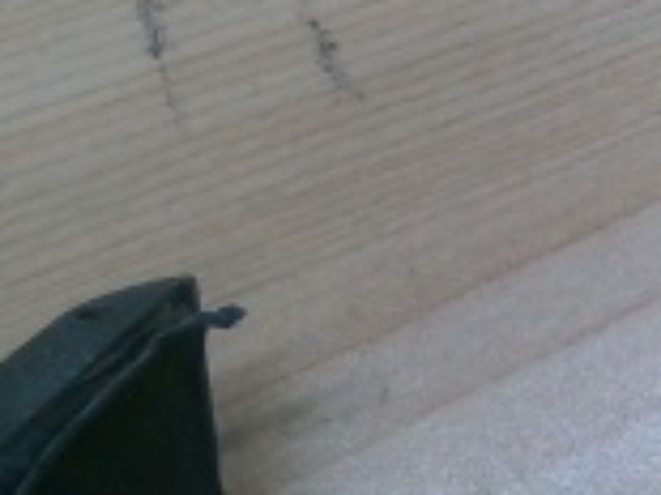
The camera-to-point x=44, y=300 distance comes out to 12 cm.
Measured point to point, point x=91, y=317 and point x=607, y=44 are 8 cm apart.
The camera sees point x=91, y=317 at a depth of 8 cm.
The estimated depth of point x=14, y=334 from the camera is 12 cm.
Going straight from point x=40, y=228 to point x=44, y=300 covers 1 cm.
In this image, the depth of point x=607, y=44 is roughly 12 cm.
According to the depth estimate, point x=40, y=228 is 12 cm from the camera.
